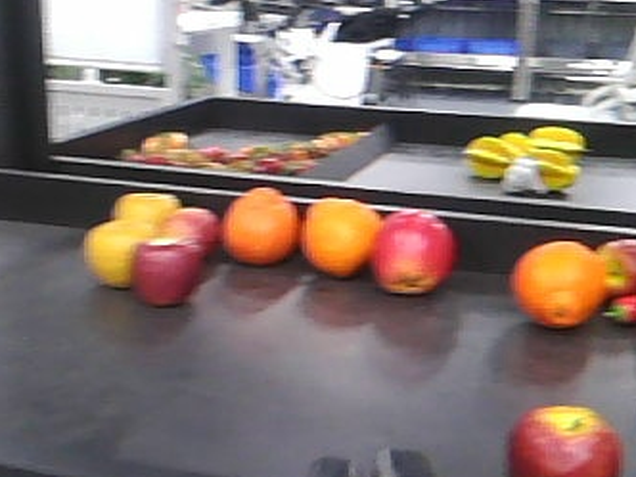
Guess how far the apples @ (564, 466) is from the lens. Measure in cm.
58.6cm
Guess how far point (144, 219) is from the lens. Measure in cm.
120.7cm
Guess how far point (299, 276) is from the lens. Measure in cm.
115.5cm
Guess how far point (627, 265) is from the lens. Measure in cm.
103.3cm
